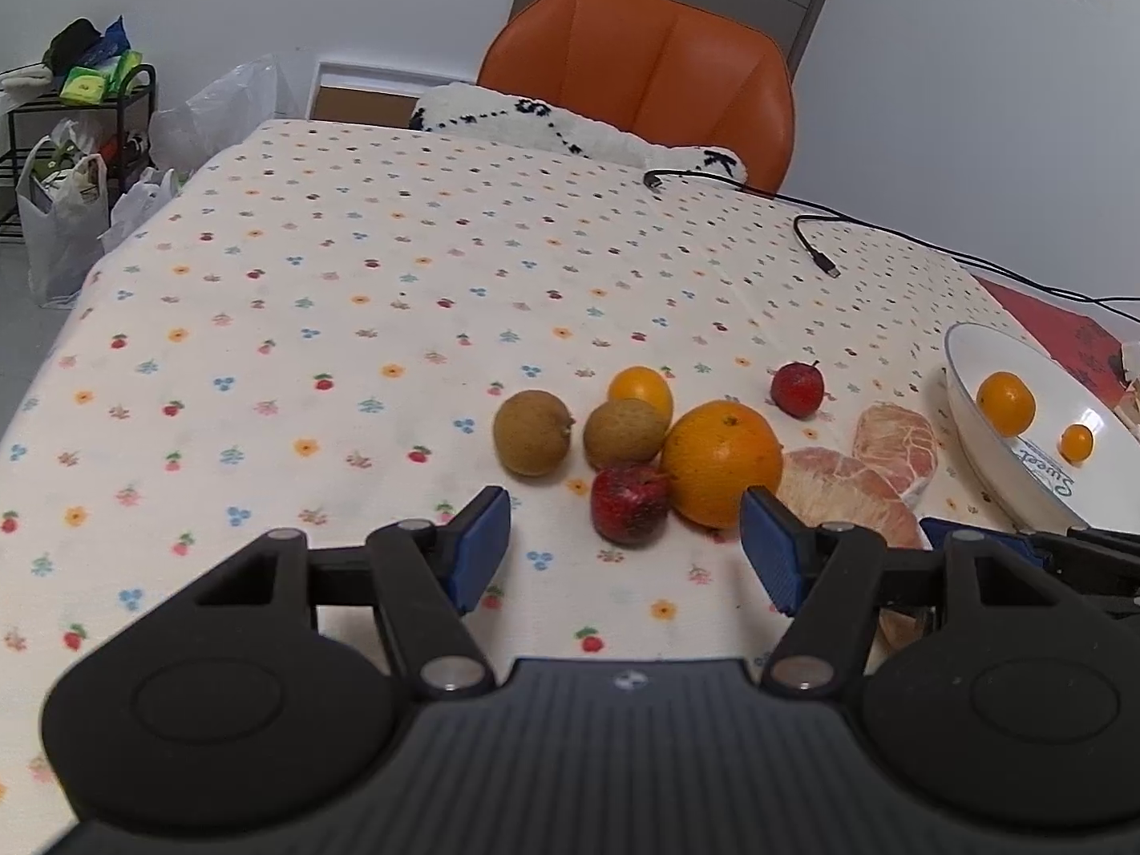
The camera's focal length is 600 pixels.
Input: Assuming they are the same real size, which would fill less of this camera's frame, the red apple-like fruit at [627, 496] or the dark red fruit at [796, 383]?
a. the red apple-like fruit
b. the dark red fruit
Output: b.
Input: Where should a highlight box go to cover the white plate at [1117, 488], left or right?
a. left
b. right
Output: b.
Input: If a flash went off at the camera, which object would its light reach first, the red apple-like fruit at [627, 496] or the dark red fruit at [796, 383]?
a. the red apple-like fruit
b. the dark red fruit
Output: a.
